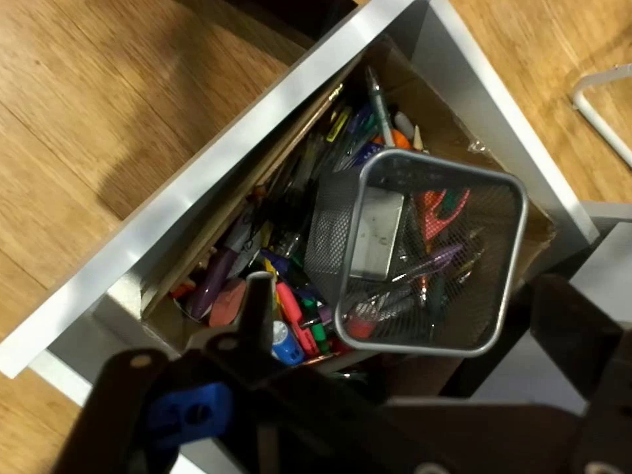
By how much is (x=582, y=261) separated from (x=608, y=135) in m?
0.74

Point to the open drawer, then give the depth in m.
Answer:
(210,164), 0.268 m

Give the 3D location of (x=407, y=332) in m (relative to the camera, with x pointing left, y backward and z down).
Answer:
(-0.069, -0.365, 0.073)

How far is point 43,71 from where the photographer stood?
628 millimetres

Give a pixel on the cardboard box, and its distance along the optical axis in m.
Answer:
(421, 89), 0.327 m

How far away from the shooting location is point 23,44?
0.62 metres

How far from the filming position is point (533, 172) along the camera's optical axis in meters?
0.35

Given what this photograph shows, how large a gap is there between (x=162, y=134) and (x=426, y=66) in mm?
454

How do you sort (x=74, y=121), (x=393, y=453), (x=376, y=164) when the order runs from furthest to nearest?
(x=74, y=121) > (x=376, y=164) > (x=393, y=453)

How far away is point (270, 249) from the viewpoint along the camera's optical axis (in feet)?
1.08

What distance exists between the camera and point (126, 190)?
680mm

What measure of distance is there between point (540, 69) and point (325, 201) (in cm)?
78.7

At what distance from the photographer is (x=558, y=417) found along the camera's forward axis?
0.09 metres

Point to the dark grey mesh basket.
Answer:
(330, 237)

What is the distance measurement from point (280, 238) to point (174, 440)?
0.741 feet

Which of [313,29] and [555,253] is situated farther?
[313,29]

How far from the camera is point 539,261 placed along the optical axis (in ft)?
1.29

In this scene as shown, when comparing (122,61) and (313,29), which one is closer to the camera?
(313,29)

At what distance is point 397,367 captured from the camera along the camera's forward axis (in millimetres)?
384

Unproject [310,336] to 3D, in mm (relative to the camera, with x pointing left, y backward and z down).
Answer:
(4, -357, 74)
